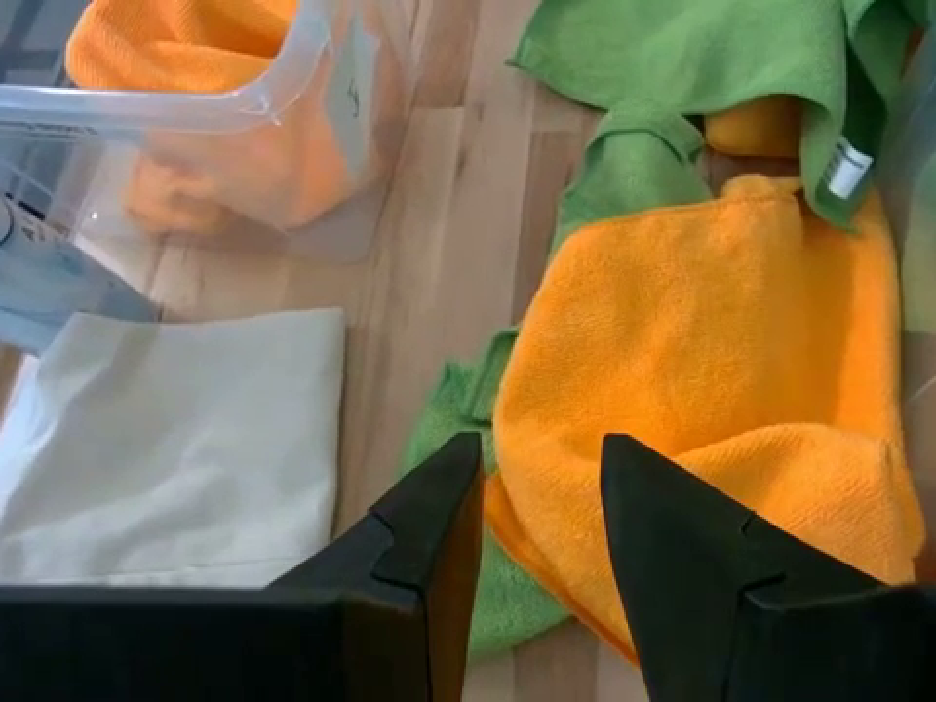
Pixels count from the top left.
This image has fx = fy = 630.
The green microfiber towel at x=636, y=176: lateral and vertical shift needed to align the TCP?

right 59 mm, then up 33 mm

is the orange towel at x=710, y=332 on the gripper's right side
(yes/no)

yes

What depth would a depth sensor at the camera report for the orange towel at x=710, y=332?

about 273 mm

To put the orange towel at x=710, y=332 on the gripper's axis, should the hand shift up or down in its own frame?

down

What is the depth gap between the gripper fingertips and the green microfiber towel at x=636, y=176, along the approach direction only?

about 223 mm

